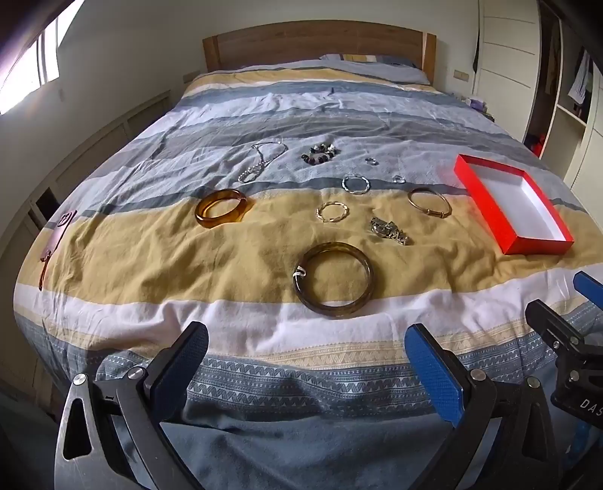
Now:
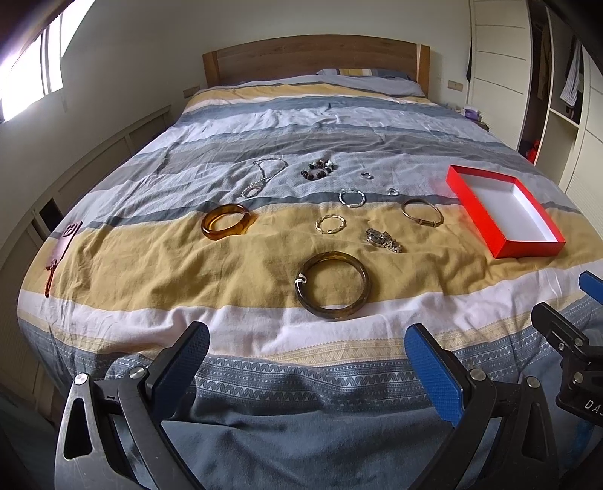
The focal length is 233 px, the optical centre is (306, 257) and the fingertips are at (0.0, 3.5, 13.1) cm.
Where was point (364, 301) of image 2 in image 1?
[368, 297]
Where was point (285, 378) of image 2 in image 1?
[281, 383]
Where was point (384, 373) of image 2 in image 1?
[388, 379]
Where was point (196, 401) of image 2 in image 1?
[187, 404]
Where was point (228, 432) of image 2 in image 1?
[222, 436]
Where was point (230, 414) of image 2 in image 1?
[223, 418]
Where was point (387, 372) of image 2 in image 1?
[391, 378]
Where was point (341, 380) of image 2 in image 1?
[341, 386]
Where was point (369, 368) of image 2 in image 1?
[372, 373]
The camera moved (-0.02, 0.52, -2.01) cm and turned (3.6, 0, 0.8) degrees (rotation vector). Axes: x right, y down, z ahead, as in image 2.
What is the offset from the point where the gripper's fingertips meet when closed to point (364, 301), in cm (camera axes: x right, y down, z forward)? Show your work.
In image 1: (368, 297)
Lens distortion: small
Corrected for the turn = (368, 297) rotated by (-3.6, 0, -0.8) degrees = (369, 311)
Shift in y = 311 - 301 = 10 px
Pixels from centre = 311 - 257 = 54 px
Depth = (focal length * move down - pixels from centre * move ahead) / shift = (233 * 0.52 - 54 * (-2.01)) / 10 = (121.16 - (-108.54)) / 10 = 229.7 / 10 = 23.0 cm
Right of the camera ≈ 6.0 cm
Down from the camera ≈ 4.5 cm
From the fingertips = (right, down, depth) - fingertips = (6.0, 4.5, 23.0) - (0.0, 3.5, 13.1) = (6.0, 1.0, 9.9) cm
Is that point where the fingertips would close? no
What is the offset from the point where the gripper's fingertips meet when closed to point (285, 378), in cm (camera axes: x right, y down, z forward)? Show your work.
In image 1: (281, 383)
Lens distortion: significant, but it mostly cancels in the depth
Corrected for the turn = (281, 383) rotated by (-3.6, 0, -0.8) degrees = (282, 403)
Shift in y = 403 - 378 = 25 px
Pixels from centre = 403 - 257 = 146 px
Depth = (focal length * move down - pixels from centre * move ahead) / shift = (233 * 0.52 - 146 * (-2.01)) / 25 = (121.16 - (-293.46)) / 25 = 414.62 / 25 = 16.6 cm
Right of the camera ≈ -1.7 cm
Down from the camera ≈ 9.7 cm
From the fingertips = (right, down, depth) - fingertips = (-1.7, 9.7, 16.6) - (0.0, 3.5, 13.1) = (-1.7, 6.2, 3.5) cm
Is that point where the fingertips would close? no
